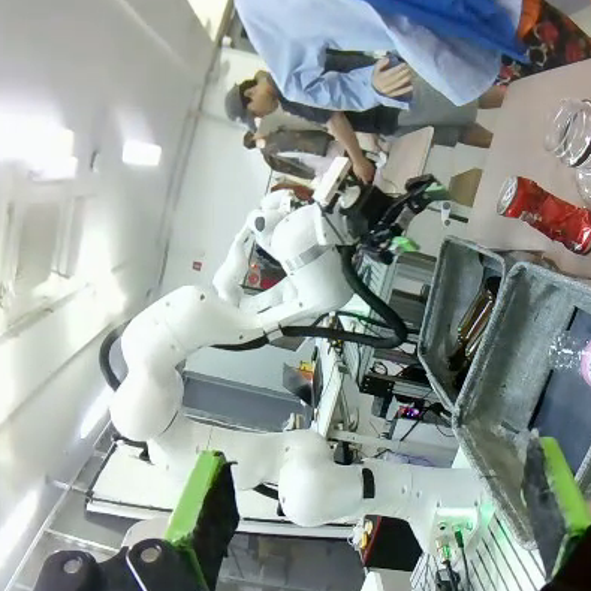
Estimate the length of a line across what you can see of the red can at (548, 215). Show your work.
Physical size ~ 4.5 cm
Opposite edges: (540, 232), (557, 198)
Size in the image = sqrt((557 - 540)**2 + (232 - 198)**2) = 38 px
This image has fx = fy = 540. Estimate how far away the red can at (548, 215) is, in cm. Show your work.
Depth = focal length * physical size / size in the image = 540 * 4.5 / 38 = 63.9 cm
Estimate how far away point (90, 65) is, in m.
2.99
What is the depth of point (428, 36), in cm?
97.3
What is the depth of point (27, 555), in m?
2.90
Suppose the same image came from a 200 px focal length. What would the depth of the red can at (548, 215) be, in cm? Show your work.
Depth = focal length * physical size / size in the image = 200 * 4.5 / 38 = 23.7 cm
